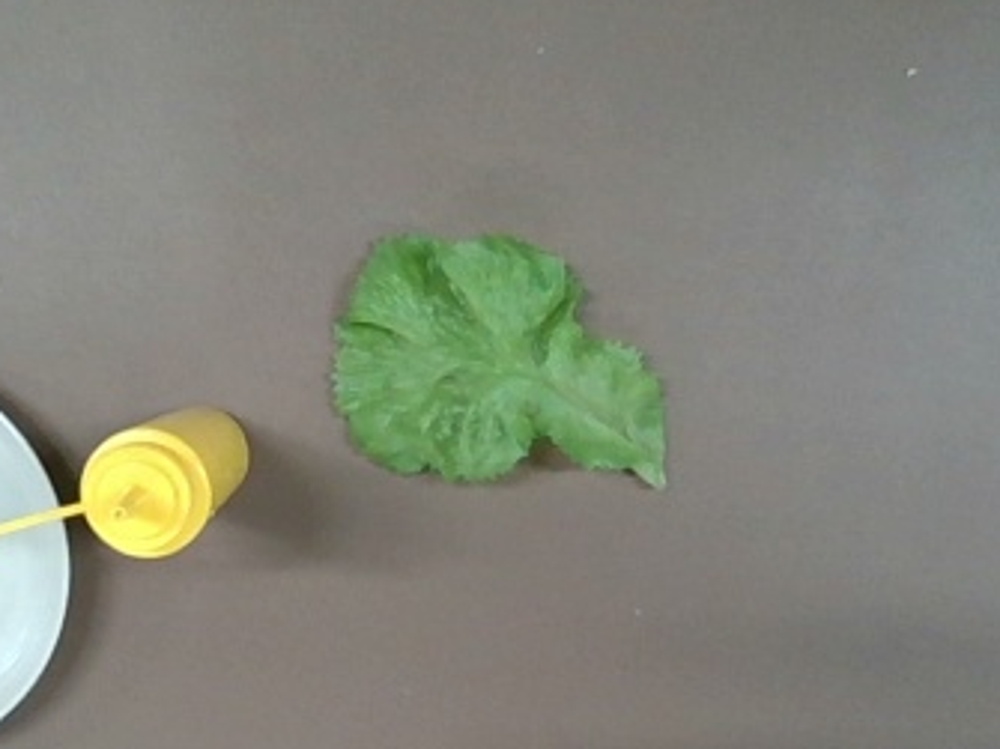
Plotting raw top-origin pixel (x, y) centers on a standard y-up chart, which point sits nearer the chart's top, the lettuce leaf or the yellow squeeze bottle at (165, 481)?
the yellow squeeze bottle
Sweeping the gripper from the image's right edge toward its left edge, which object does it meet first, the lettuce leaf or the yellow squeeze bottle at (165, 481)?
the lettuce leaf
If the yellow squeeze bottle at (165, 481) were slid straight up to the top edge of the photo, would it still be in the left half?
yes
